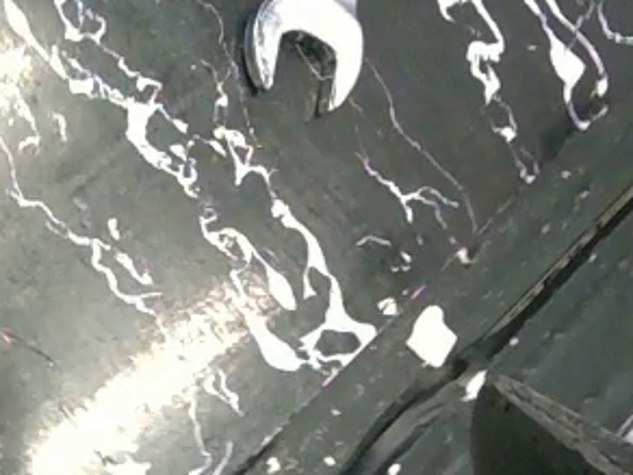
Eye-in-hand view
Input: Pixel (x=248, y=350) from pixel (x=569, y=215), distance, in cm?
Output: 15.7 centimetres
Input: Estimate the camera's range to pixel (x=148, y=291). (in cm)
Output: 29.2 centimetres
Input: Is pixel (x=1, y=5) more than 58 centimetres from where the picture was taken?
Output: no
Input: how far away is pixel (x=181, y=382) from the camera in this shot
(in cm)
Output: 29.2 centimetres
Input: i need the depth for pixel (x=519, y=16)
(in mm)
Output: 389 millimetres
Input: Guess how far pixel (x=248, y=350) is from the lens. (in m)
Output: 0.306 metres
